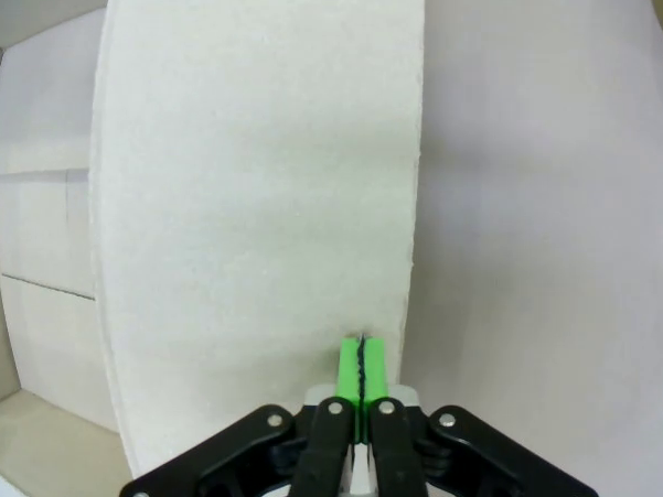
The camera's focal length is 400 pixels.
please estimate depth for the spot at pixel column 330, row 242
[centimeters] About 13 cm.
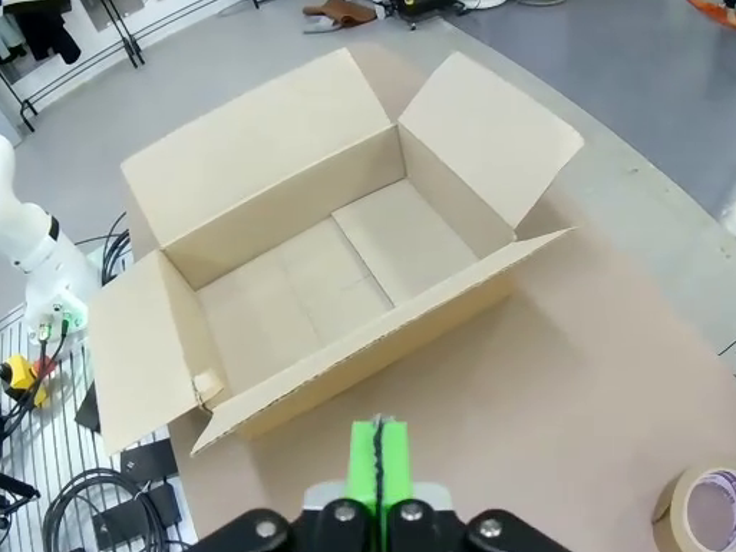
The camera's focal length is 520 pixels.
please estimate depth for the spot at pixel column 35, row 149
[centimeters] About 312 cm.
